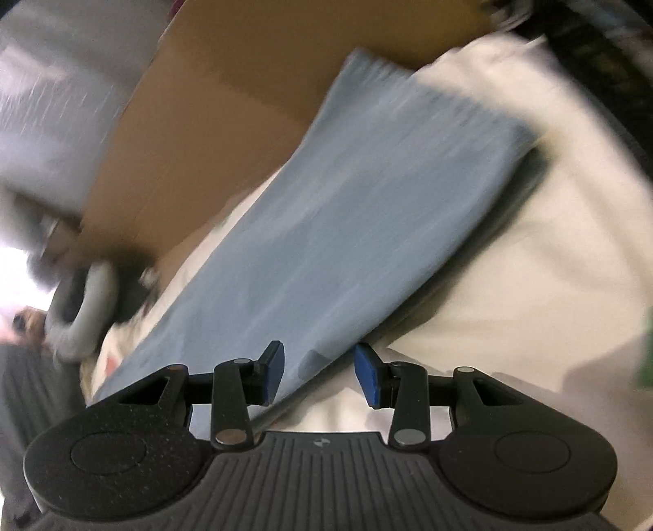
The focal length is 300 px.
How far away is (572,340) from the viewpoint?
0.105 meters

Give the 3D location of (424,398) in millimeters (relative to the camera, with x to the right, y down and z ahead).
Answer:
(26, 31, 75)

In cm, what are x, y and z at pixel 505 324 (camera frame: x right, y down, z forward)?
(8.7, 2.1, 13.1)

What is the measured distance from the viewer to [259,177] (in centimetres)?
35.6

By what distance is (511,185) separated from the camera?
136mm

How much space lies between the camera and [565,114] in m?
0.121

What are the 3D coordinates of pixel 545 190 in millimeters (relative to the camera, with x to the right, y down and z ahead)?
(115, -48, 126)

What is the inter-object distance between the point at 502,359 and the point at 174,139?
1.228 feet

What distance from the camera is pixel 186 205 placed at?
1.338 ft

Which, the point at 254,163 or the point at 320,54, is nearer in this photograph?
the point at 320,54

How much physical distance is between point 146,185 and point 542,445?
0.475m

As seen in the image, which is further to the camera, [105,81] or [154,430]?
[105,81]

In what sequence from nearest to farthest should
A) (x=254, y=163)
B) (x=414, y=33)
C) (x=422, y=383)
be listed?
(x=422, y=383)
(x=414, y=33)
(x=254, y=163)

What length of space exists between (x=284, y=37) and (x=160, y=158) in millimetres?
225

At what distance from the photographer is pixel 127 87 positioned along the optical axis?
0.912 feet

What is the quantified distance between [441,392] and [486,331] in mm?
67

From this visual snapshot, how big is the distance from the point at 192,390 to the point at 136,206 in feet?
1.442

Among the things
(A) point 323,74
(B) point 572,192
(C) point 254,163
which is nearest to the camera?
(B) point 572,192

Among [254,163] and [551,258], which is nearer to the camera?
[551,258]

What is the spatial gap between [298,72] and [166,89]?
14.0cm

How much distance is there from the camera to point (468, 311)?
14.6 cm

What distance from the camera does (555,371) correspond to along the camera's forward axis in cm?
10.7

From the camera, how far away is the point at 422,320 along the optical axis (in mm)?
161
